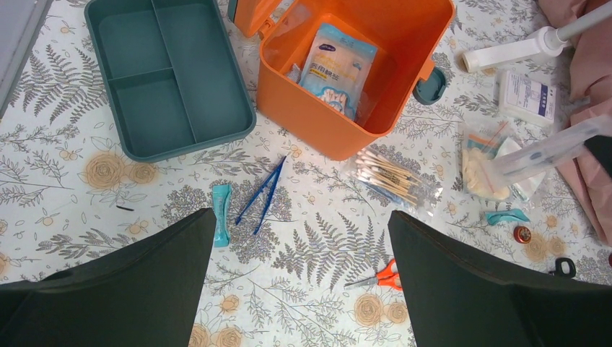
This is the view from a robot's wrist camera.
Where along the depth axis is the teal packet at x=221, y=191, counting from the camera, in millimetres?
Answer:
383
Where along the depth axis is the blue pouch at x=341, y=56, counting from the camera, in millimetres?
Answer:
442
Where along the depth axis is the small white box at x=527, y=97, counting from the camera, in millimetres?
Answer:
500
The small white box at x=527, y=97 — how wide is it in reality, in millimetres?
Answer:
68
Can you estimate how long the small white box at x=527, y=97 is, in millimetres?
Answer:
98
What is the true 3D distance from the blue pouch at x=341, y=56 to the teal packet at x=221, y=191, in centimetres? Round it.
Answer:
25
